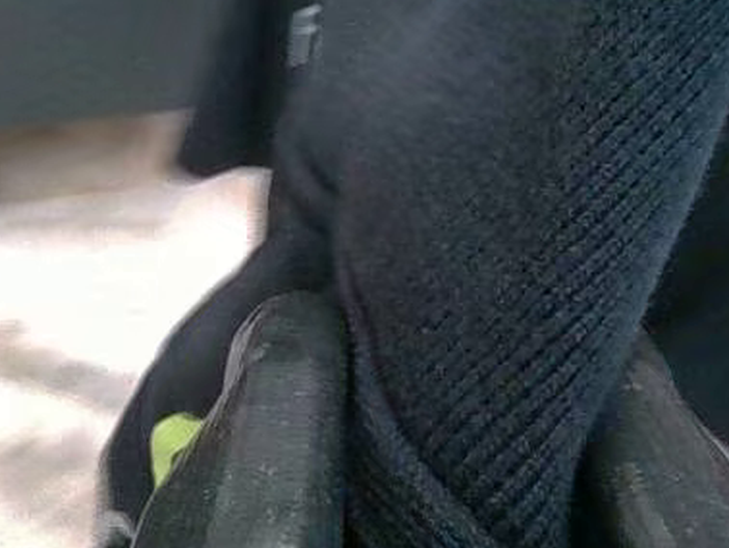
The range from the camera to point <481, 103> is 6.8 cm.
The distance from point <53, 473> to point <39, 469> is 1.6 cm.
The depth of point <39, 469> is 85.3 cm.
The distance from point <602, 446> to point <620, 8> is 3.5 cm.
The estimated depth of point <488, 296> from the camera is 6.4 cm.
Comparing point <53, 473> with point <620, 8>, the nearer to the camera is point <620, 8>.
The distance between the lens and point <602, 446> is 6.3 cm.
